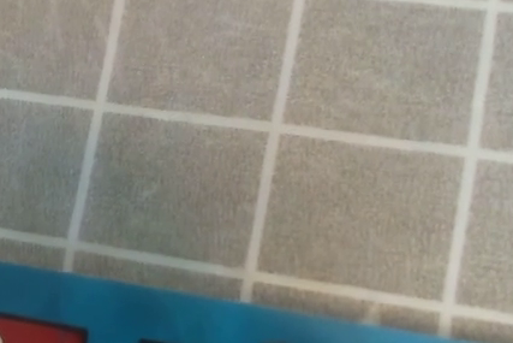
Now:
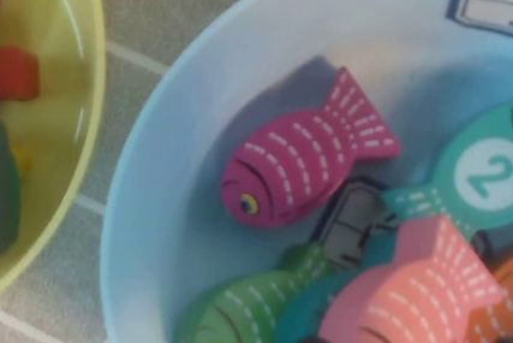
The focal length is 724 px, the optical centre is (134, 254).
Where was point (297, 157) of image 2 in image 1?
out of view
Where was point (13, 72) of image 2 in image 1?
out of view
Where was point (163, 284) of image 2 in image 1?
out of view
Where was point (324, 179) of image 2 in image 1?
out of view
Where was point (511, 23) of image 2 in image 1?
out of view
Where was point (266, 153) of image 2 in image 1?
out of view
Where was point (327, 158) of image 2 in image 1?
out of view
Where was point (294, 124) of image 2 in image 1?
out of view
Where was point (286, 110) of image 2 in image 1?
out of view
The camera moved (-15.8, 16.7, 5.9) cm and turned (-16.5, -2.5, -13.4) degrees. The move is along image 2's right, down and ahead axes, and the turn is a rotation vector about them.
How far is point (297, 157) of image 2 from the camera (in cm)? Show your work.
Match in image 1: out of view, so can't triangulate
Depth by eye ≈ 16.6 cm
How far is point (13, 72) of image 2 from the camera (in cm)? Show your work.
Match in image 1: out of view, so can't triangulate
Depth by eye ≈ 18.3 cm
